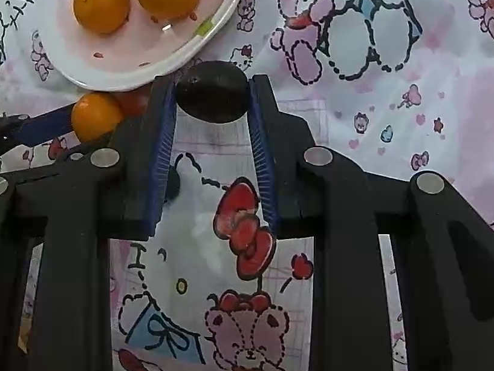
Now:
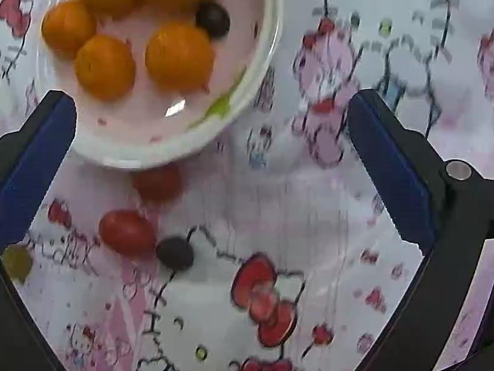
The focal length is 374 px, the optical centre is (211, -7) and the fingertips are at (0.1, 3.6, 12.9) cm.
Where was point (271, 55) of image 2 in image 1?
out of view
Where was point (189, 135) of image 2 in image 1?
[173, 56]
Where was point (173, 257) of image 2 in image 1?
[163, 185]
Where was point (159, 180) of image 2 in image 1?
[148, 101]
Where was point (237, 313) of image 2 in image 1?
[218, 240]
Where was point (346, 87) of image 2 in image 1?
[321, 2]
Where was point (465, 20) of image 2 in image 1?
out of view
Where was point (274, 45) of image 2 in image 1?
out of view
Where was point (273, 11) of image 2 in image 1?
out of view
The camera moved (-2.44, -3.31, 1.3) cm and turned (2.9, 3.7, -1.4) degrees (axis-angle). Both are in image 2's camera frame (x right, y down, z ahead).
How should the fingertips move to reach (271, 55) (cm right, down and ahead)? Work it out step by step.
Match in image 1: out of view, so can't triangulate
Depth by eye: about 19.6 cm
Right of the camera = (x - centre x) * depth / focal length = (271 - 211) * 19.6 / 374 = 3.1 cm
Down from the camera = (y - centre y) * depth / focal length = (55 - (-7)) * 19.6 / 374 = 3.2 cm
From the fingertips = (right, down, depth) - fingertips = (3.1, 3.2, 19.6) - (0.1, 3.6, 12.9) = (3.0, -0.4, 6.7) cm
Between the fingers? no
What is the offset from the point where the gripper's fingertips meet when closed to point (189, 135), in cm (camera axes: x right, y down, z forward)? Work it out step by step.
Match in image 1: (173, 56)
Lens distortion: too large to triangulate
Depth by eye: about 20.1 cm
Right of the camera: about -1.2 cm
Down from the camera: about 8.0 cm
From the fingertips = (right, down, depth) - fingertips = (-1.2, 8.0, 20.1) - (0.1, 3.6, 12.9) = (-1.3, 4.4, 7.2) cm
Between the fingers? no
